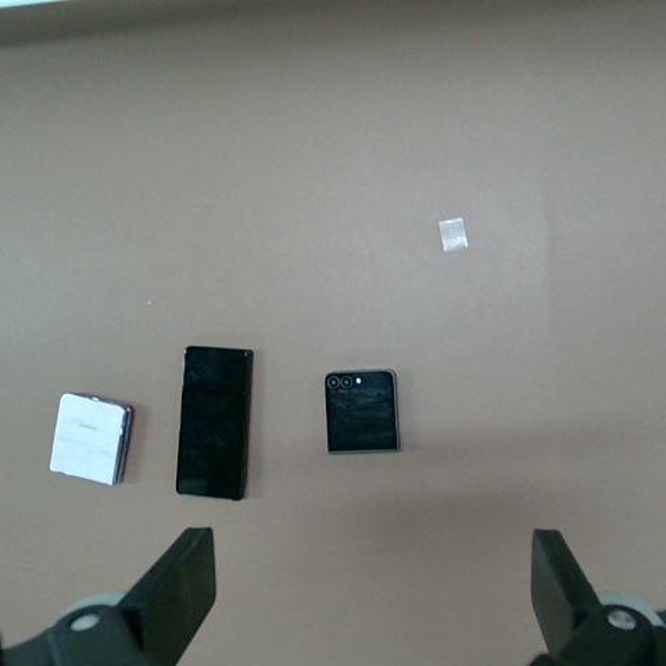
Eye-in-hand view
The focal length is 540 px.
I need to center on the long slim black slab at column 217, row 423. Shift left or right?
Easy: left.
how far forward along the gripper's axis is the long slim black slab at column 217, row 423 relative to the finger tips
Around 39 centimeters to go.
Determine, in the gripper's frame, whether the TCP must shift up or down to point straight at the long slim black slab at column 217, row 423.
You'd move down.
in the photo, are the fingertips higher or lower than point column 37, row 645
In the photo, the fingertips appear higher than point column 37, row 645.
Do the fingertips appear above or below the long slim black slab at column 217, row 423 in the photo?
In the photo, the fingertips are below the long slim black slab at column 217, row 423.
